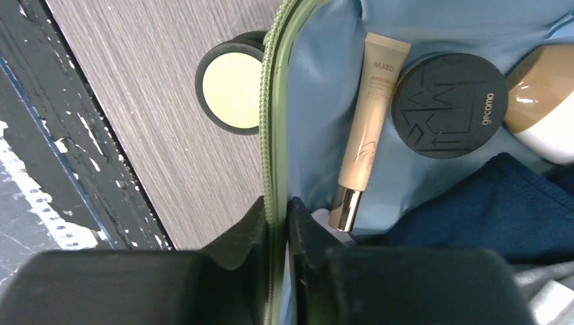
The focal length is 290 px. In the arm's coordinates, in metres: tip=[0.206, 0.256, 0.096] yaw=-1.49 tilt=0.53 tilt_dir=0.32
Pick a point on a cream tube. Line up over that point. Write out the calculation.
Cream tube: pixel (385, 50)
Going straight down, the gripper lands at: (294, 149)
Error right in the image ~ 0.056 m
Error up in the image ~ 0.073 m
Image right, in the arm's axes = (cos(yaw), sin(yaw)) = (cos(-1.49), sin(-1.49)) = (0.081, -0.997)
Image up, in the arm's axes = (-sin(yaw), cos(yaw)) = (0.997, 0.081)
Move = error right * image right + error up * image up = 0.056 * (0.081, -0.997) + 0.073 * (0.997, 0.081) = (0.077, -0.050) m
Target = tip + move = (0.206, 0.256) + (0.077, -0.050) = (0.283, 0.206) m
Distance to move = sqrt(0.077**2 + (-0.050)**2) = 0.092 m
Lined up already (within 0.02 m)? 0.092 >= 0.02, so no
